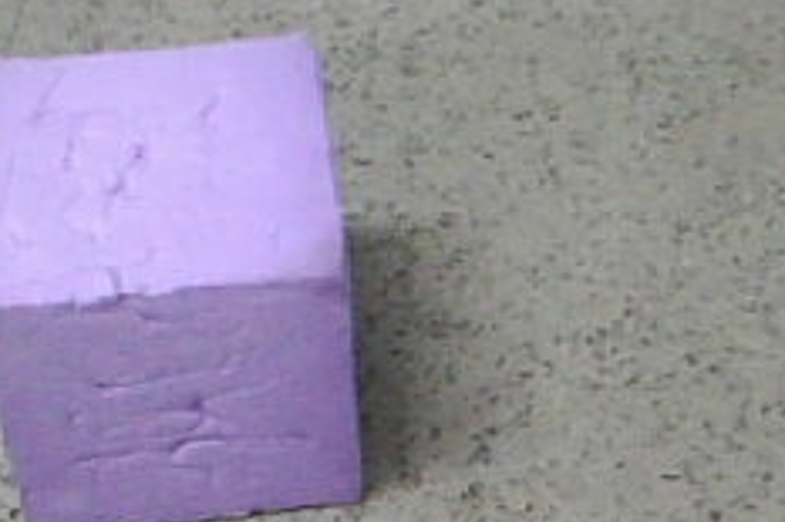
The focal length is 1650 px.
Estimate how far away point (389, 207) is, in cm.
34.3
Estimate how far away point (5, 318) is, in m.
0.249
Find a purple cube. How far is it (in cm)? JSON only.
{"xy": [156, 254], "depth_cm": 25.3}
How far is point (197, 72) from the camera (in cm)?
28.3
